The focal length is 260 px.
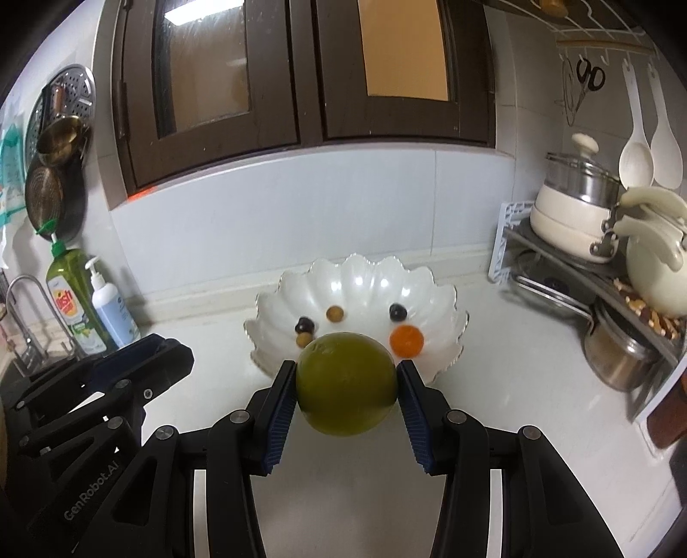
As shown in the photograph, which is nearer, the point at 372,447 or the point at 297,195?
the point at 372,447

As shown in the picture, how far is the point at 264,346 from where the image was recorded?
1.055 ft

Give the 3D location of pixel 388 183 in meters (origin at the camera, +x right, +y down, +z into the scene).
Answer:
(0.067, -0.182, 0.402)

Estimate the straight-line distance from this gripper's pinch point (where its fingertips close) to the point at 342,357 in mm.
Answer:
30

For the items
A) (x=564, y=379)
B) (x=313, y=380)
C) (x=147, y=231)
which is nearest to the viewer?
(x=313, y=380)

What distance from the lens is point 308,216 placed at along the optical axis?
16.29 inches

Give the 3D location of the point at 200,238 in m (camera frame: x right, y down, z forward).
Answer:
(-0.252, -0.098, 0.397)

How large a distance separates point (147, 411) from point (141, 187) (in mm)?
409

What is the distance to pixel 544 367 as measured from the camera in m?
0.297

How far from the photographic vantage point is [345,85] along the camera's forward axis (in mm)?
350

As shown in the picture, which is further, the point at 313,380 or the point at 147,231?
the point at 147,231

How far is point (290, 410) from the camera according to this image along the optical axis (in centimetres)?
9.8

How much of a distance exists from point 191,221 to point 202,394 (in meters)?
0.277

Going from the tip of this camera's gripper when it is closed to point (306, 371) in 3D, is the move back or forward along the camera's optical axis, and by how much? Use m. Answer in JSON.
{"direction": "back", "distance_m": 0.026}

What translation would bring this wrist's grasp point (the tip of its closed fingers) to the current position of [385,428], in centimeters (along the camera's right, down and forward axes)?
(4.1, 11.2, 13.7)

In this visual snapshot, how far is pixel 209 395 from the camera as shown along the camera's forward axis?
1.017ft

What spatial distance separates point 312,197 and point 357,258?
127mm

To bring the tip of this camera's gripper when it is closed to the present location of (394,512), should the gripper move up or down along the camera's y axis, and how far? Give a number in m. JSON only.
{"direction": "down", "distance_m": 0.168}

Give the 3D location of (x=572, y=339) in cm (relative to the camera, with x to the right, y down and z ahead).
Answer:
(38.4, 7.6, 32.8)

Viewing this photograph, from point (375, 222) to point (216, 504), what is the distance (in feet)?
1.443

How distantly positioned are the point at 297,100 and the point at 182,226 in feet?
0.955

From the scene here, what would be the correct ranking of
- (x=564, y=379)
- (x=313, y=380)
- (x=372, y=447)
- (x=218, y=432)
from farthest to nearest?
(x=564, y=379) → (x=372, y=447) → (x=313, y=380) → (x=218, y=432)

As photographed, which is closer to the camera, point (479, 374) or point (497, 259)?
point (479, 374)

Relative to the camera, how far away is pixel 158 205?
0.347m

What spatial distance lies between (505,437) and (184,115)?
583mm

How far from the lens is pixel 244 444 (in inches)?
2.70

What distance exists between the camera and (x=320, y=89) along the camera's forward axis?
0.355 m
